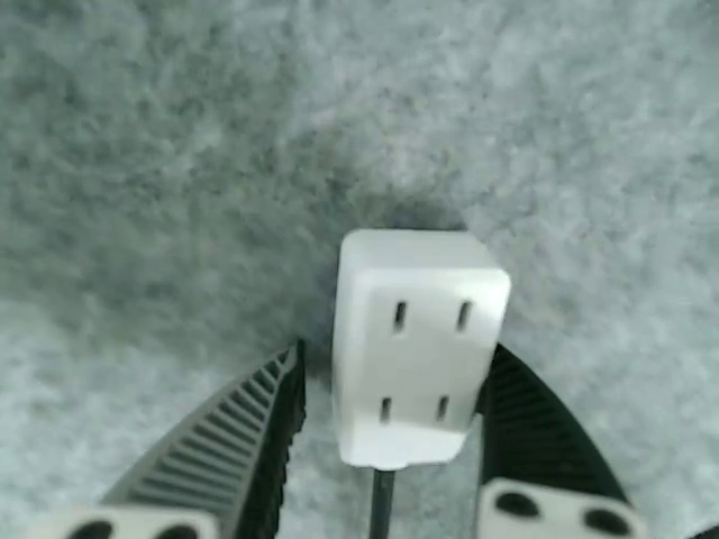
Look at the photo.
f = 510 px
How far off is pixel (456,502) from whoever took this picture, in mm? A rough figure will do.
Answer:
Approximately 164 mm
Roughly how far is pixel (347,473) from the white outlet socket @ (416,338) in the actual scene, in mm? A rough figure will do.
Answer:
Approximately 77 mm
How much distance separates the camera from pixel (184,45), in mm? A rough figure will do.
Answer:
Approximately 80 mm
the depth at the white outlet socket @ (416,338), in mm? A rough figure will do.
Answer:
Approximately 95 mm
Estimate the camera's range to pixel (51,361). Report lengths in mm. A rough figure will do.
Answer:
Approximately 113 mm
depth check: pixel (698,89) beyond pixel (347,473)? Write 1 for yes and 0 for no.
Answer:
0
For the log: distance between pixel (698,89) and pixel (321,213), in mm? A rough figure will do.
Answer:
Approximately 75 mm
